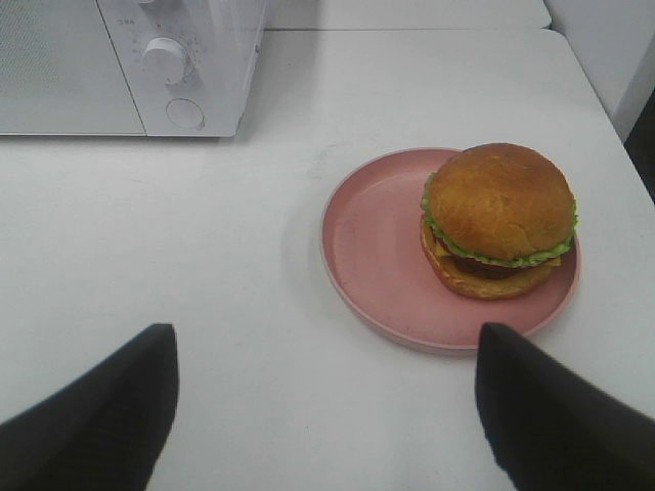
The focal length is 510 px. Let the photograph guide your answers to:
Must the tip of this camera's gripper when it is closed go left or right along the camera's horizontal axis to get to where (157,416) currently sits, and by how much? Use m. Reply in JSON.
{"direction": "left", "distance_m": 0.035}

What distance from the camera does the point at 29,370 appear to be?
1.254 ft

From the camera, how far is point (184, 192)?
495 millimetres

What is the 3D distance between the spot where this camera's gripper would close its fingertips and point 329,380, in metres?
0.26

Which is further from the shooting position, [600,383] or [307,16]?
[307,16]

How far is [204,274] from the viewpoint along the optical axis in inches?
16.97

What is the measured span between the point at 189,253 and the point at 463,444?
0.27m

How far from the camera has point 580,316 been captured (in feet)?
1.30

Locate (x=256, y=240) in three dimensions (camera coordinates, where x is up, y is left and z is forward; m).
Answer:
(-0.014, 0.064, 0.453)

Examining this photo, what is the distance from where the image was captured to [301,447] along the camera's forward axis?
33.8 cm

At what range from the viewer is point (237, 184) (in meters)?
0.50

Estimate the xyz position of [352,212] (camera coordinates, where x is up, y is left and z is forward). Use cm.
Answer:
(1.2, -2.2, 45.9)

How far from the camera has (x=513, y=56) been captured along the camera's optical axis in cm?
63.4

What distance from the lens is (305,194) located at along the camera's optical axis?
1.601 feet

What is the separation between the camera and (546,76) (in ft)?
1.99

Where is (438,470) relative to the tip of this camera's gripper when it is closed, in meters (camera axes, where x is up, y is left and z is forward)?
(-0.123, -0.070, 0.205)

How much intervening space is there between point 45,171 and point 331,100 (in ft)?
1.01

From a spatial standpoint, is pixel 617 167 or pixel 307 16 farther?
pixel 307 16

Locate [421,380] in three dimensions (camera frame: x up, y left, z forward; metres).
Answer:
(-0.110, -0.066, 0.364)

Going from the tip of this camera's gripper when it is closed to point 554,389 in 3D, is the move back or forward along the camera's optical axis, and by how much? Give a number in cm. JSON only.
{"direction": "back", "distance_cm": 3.2}

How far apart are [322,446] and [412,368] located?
0.08 metres

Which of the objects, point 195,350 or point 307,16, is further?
point 307,16

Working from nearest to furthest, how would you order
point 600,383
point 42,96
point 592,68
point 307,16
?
point 600,383 < point 42,96 < point 592,68 < point 307,16

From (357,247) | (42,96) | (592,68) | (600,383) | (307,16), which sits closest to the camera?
(600,383)

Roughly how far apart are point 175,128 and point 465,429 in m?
0.38

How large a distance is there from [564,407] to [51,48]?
50.6 centimetres

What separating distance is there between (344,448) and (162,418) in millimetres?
256
